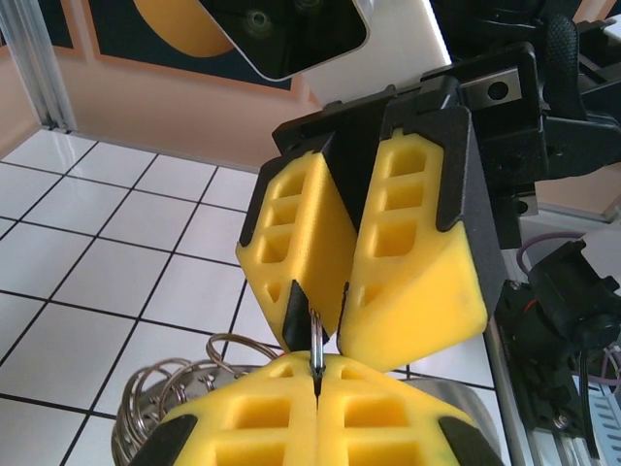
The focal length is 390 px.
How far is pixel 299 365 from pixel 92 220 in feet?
1.667

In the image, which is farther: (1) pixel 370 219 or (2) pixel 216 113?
(2) pixel 216 113

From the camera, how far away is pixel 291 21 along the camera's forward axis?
0.121 meters

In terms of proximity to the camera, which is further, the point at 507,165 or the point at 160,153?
the point at 160,153

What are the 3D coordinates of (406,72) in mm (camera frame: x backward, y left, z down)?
(-131, -34, -56)

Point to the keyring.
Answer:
(316, 341)

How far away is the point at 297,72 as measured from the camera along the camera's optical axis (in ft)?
0.443

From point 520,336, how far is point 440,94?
16.54 inches

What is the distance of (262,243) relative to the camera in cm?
11.6

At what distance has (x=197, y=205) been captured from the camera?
21.82 inches

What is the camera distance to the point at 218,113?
2.131ft

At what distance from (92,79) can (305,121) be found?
648 mm

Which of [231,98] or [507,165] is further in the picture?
[231,98]

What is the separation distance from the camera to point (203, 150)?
69.9 cm

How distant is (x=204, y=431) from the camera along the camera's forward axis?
0.060m

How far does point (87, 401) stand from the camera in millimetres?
350

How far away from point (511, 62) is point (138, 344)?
1.321ft

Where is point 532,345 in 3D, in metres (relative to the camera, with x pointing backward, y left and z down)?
(-0.427, -0.251, 0.123)
